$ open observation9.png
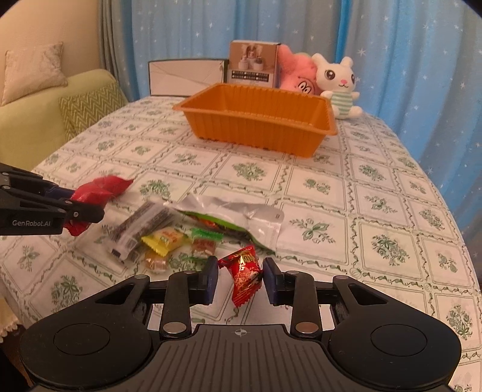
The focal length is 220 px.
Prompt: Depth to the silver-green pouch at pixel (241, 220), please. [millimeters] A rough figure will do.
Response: Estimated at 223 mm.

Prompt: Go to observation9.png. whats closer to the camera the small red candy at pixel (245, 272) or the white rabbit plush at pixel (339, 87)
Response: I'd say the small red candy.

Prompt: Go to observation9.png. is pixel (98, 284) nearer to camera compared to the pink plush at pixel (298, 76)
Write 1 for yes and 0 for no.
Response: 1

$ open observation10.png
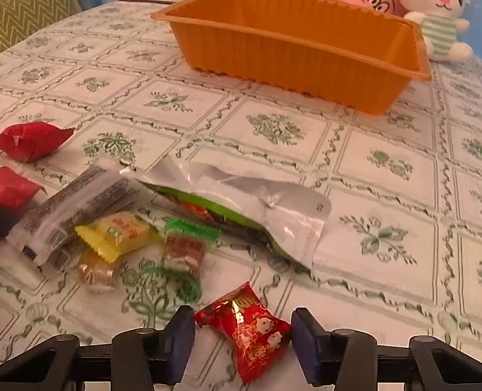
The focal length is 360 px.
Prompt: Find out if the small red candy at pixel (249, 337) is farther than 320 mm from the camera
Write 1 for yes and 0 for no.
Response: 0

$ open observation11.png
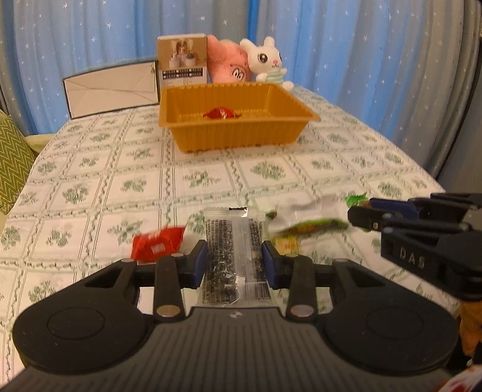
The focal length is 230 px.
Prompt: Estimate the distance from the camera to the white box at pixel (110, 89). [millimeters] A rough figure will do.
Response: Approximately 484 mm.

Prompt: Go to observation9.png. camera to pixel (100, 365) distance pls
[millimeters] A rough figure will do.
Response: Somewhere near 36 mm.

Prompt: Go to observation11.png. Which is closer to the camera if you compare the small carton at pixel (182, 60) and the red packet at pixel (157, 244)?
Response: I'd say the red packet.

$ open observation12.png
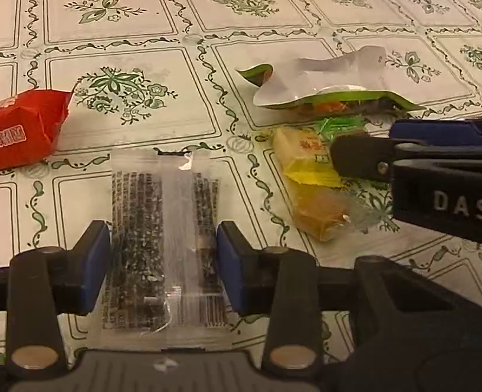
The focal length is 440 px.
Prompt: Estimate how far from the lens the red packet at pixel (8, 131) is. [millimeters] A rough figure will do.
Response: Approximately 164 mm.

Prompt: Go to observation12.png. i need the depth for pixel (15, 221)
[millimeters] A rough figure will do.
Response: Close to 167 mm.

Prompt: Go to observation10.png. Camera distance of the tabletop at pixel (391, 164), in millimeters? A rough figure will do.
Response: The tabletop at pixel (391, 164) sits about 276 mm away.

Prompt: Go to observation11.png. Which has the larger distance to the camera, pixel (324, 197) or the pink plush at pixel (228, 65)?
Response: That's the pink plush at pixel (228, 65).

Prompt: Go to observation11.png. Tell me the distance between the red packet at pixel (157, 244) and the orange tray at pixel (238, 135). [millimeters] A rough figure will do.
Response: ~228 mm

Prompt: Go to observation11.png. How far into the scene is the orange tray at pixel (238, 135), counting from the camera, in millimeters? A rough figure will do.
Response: I'd estimate 366 mm.

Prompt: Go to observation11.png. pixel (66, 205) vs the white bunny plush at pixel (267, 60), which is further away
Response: It would be the white bunny plush at pixel (267, 60).

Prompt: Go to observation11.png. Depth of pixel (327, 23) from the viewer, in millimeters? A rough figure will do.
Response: Pixel (327, 23) sits about 673 mm away.

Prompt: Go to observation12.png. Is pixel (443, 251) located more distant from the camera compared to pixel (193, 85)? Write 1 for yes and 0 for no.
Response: 0

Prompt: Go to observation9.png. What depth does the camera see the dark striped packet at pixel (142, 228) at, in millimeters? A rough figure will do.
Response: That's 204 mm.

